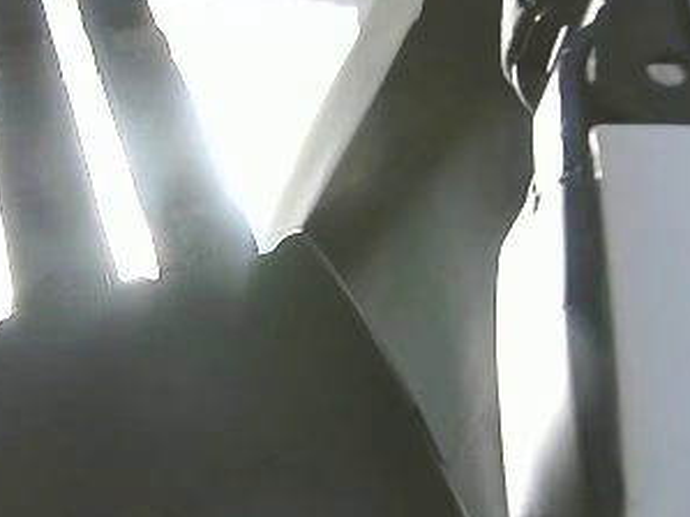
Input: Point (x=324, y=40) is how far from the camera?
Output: 752 mm
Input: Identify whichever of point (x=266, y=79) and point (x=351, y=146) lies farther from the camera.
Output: Point (x=351, y=146)
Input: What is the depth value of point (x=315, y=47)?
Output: 745 mm
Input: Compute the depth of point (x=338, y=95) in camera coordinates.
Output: 802 mm
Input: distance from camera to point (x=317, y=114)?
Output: 792 mm
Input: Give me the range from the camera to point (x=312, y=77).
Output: 760 mm
